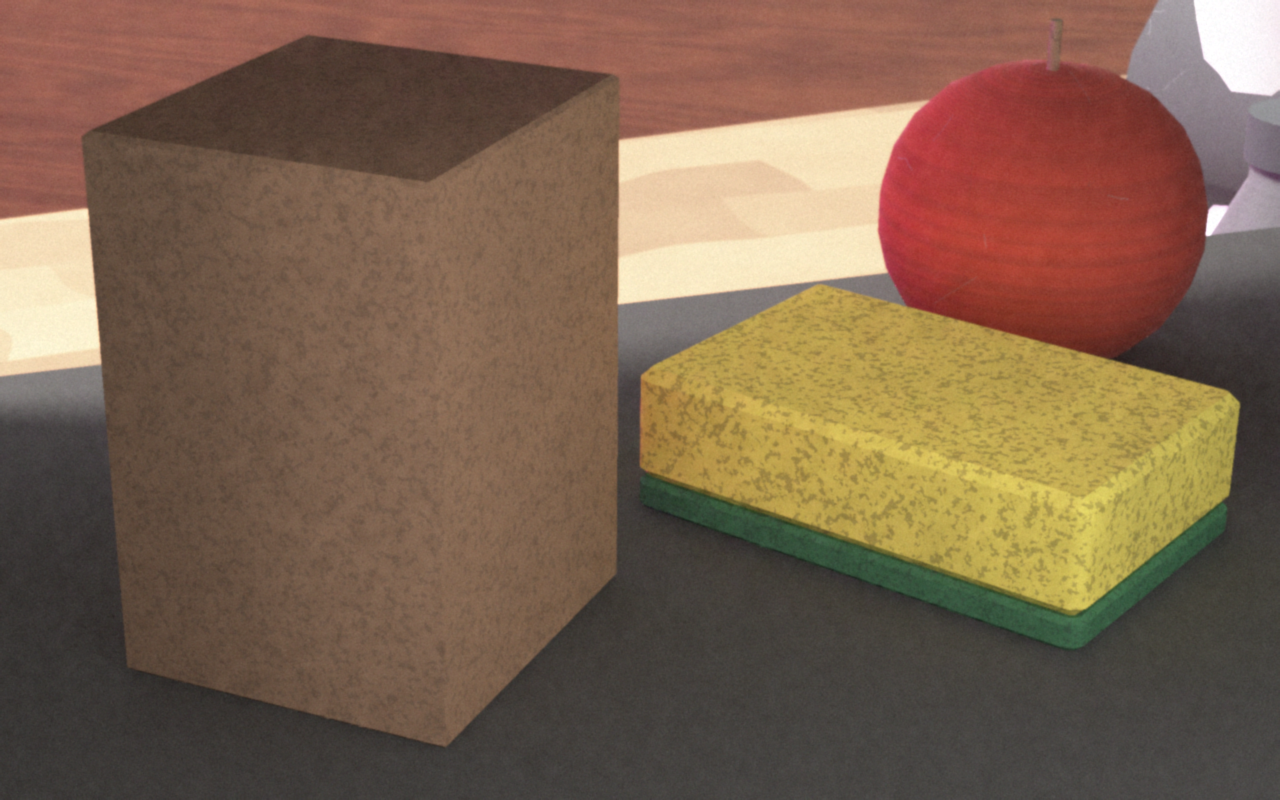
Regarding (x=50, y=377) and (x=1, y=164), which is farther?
(x=1, y=164)

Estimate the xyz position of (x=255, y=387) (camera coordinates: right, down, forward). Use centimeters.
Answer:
(-5.6, -0.2, 34.5)

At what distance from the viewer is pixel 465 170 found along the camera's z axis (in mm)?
329

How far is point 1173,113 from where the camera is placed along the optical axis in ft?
2.582

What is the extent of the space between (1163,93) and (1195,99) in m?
0.013

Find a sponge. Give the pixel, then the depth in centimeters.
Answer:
(941, 459), 39.0 centimeters

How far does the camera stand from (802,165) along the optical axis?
118.8 cm

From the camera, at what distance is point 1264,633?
39.2 centimetres

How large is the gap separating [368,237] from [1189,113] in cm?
51.0

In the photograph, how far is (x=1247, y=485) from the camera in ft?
1.458

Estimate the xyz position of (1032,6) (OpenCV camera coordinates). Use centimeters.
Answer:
(51.7, -51.8, 312.5)

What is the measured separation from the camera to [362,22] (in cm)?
339.2

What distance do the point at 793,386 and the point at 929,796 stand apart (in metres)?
0.094

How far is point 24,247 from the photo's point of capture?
1.066m

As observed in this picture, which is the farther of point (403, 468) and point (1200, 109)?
point (1200, 109)

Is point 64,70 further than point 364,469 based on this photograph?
Yes

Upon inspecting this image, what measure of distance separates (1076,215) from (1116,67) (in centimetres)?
275.2

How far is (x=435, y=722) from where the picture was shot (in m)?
0.354
